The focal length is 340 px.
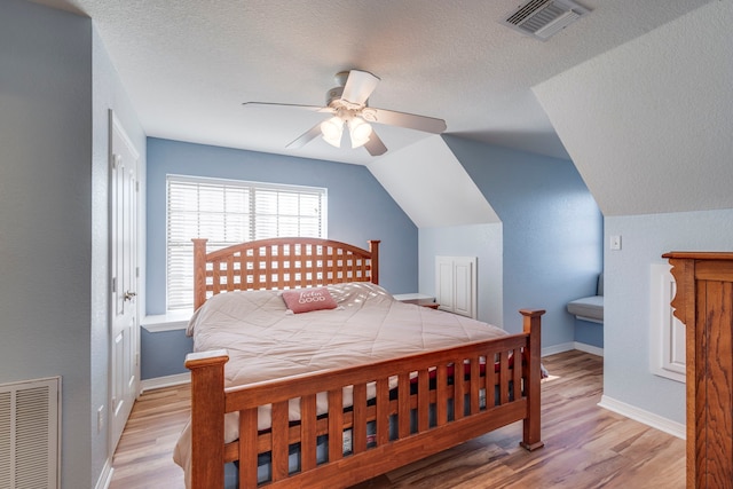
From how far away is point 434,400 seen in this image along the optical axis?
1.84 meters

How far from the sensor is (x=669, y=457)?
82.3 inches

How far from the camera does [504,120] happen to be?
292 centimetres

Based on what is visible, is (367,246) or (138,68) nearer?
(138,68)

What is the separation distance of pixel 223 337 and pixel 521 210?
323 centimetres

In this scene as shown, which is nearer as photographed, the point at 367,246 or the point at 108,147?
the point at 108,147

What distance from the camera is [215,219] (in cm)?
369

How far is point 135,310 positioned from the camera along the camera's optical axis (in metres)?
2.77

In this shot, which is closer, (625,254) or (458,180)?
(625,254)

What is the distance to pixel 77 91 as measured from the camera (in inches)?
62.3

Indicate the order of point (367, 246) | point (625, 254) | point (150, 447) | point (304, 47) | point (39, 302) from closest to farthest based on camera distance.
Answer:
point (39, 302) < point (304, 47) < point (150, 447) < point (625, 254) < point (367, 246)

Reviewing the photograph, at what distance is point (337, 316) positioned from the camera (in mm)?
2844

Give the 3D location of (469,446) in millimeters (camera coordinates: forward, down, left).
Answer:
(2213, 1297, -660)

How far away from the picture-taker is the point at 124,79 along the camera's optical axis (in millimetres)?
2215

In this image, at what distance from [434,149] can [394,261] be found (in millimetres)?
1710

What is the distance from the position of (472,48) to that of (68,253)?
224cm

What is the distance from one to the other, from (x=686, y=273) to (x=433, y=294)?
138 inches

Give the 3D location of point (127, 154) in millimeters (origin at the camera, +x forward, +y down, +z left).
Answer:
(2406, -633, 1671)

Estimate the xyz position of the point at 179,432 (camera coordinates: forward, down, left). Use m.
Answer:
(2.38, 1.30, 1.30)

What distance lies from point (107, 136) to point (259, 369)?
151 cm

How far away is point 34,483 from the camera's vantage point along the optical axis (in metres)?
1.47

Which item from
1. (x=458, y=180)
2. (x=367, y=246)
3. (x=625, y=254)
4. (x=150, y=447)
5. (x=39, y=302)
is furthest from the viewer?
(x=367, y=246)

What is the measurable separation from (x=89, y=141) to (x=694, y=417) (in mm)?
2630
